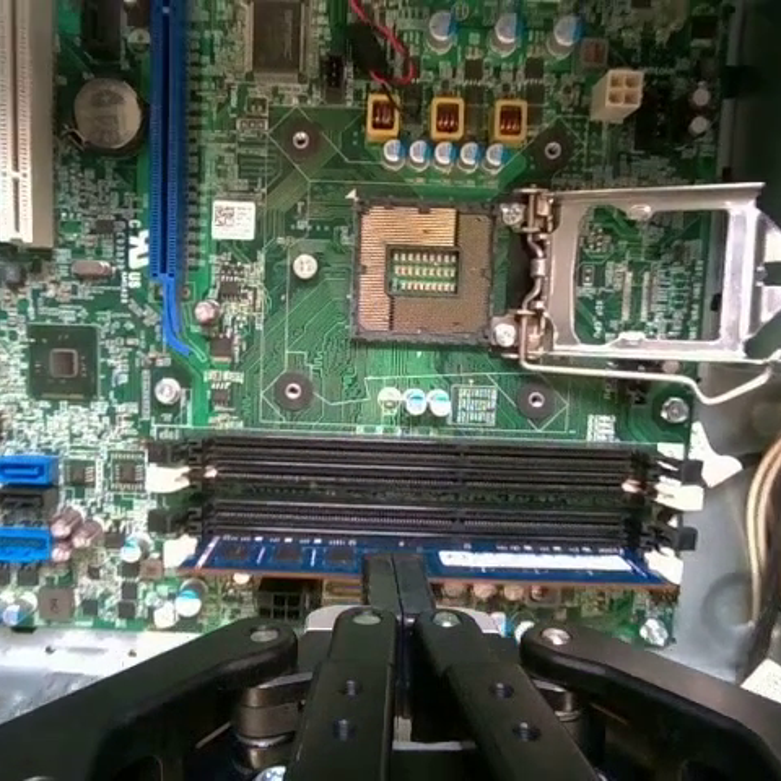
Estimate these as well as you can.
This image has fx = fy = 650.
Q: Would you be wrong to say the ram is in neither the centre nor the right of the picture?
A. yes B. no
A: A. yes
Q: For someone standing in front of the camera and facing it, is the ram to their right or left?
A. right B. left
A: B. left
